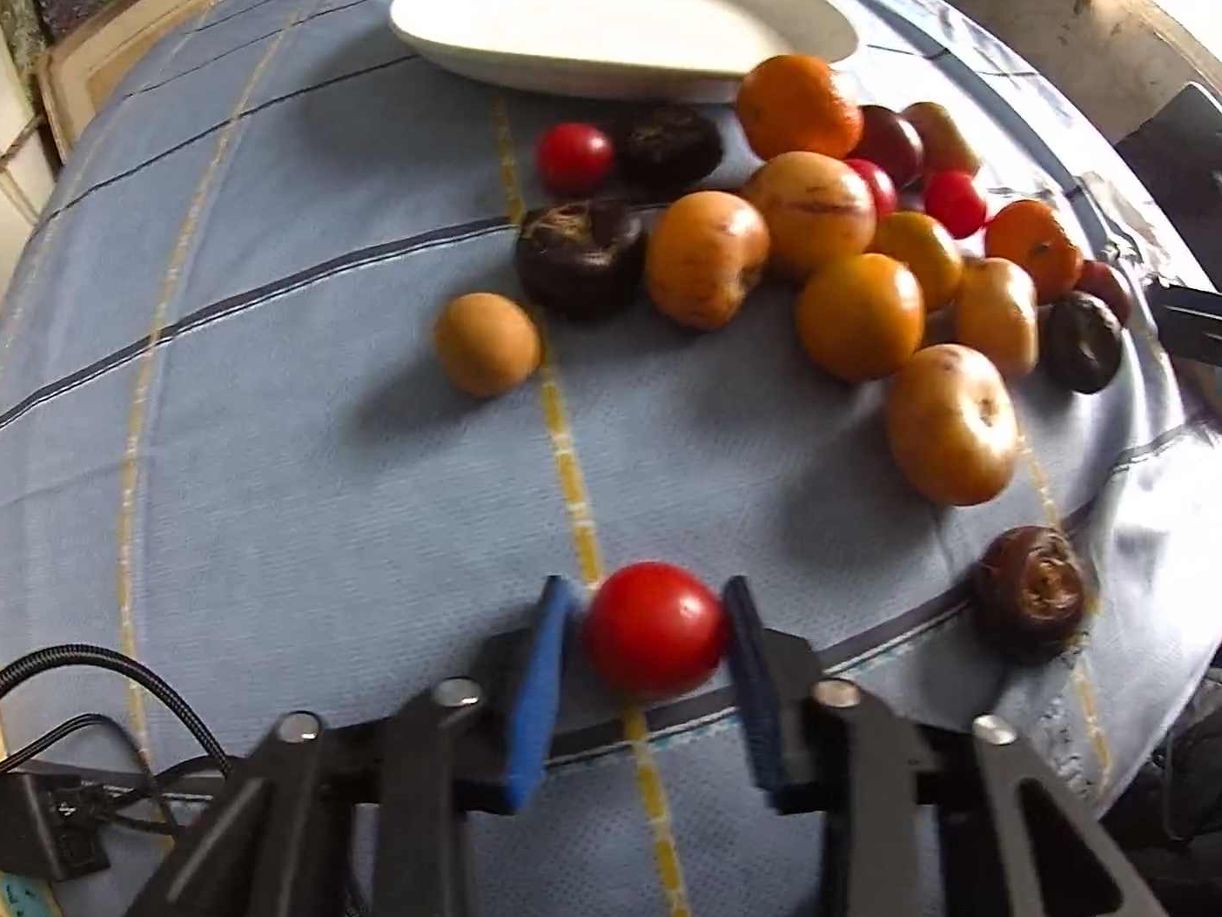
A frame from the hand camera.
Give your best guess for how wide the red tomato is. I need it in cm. That'd be about 3.0cm.
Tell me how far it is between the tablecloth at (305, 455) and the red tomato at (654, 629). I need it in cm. Just about 11.0cm.
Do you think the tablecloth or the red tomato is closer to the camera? Looks like the red tomato.
